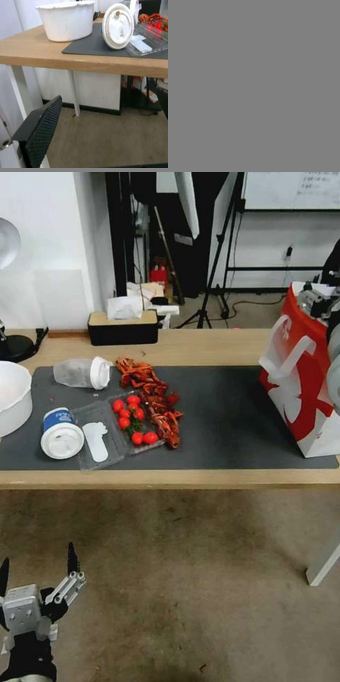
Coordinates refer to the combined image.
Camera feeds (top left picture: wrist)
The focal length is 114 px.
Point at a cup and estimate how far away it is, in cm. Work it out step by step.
Pixel: (118, 25)
Endpoints: (102, 26), (134, 26)
Span in the image = 134 − 102 = 32 px
True span ≈ 8.8 cm
Distance = focal length × true span / span in the image = 114 × 8.8 / 32 = 31.4 cm
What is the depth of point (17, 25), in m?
0.986
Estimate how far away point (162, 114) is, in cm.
115.6
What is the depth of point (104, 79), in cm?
105.2
